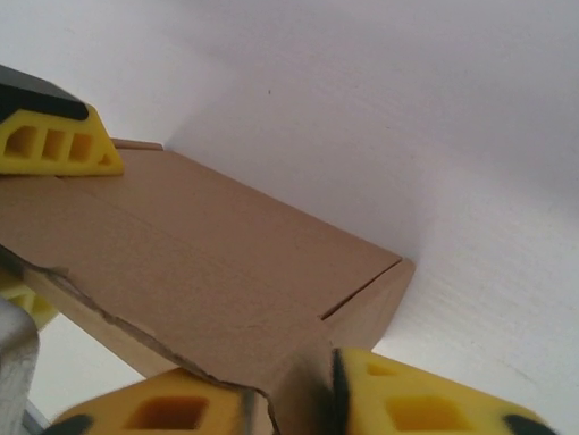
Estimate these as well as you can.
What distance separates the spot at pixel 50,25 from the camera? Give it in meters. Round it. 0.30 meters
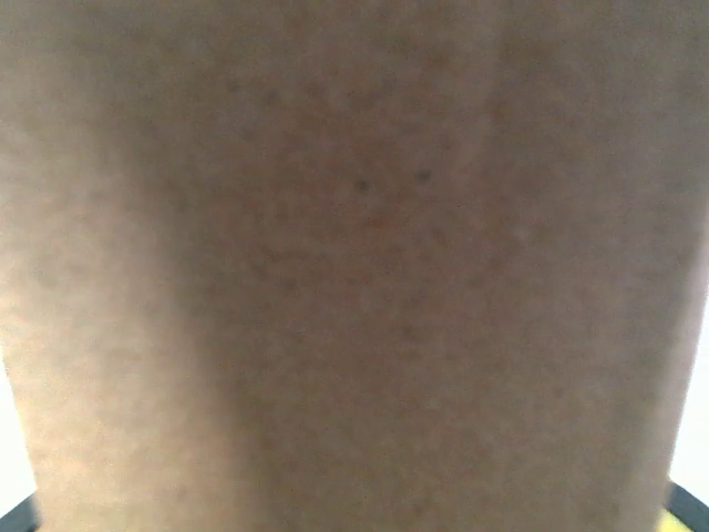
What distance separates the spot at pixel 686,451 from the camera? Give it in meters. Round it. 0.21 meters
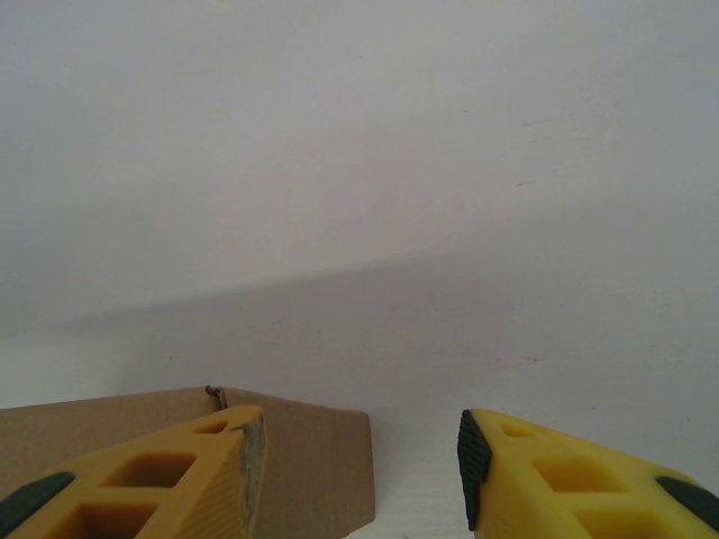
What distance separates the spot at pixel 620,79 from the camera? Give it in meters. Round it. 0.20 meters
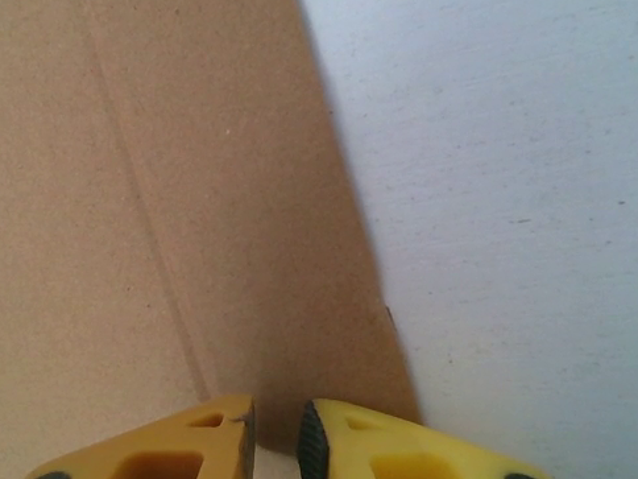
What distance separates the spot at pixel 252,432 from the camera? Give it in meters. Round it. 0.09 meters
